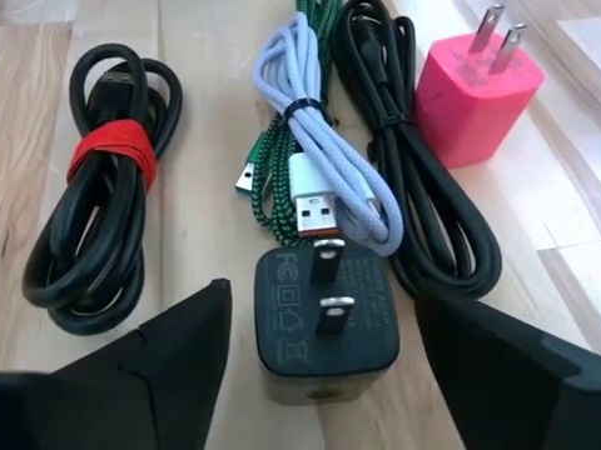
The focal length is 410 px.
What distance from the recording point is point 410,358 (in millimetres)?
126

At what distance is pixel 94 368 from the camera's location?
6.0cm

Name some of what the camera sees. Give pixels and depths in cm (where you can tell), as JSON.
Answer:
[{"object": "red-banded black cable", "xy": [103, 188]}, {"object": "white cable", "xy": [327, 171]}, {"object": "black charger", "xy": [324, 316], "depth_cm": 8.0}]

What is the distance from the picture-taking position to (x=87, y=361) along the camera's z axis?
0.205 feet

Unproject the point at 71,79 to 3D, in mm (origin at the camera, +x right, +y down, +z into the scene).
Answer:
(-95, -61, 166)

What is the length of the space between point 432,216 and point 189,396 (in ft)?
0.304

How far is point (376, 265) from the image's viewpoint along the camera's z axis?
0.324ft

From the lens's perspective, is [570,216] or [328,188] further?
[570,216]

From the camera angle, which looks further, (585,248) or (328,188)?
(585,248)

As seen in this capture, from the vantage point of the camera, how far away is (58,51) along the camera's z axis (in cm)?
20.1

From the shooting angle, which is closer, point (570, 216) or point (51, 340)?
point (51, 340)

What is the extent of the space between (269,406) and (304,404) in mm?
11

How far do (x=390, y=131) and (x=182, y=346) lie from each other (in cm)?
11.4

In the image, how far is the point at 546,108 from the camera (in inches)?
7.63

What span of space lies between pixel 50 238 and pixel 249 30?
15.7 centimetres

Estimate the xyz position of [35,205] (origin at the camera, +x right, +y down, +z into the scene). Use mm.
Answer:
(-100, -7, 150)

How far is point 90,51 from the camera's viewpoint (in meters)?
0.174

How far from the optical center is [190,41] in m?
0.209
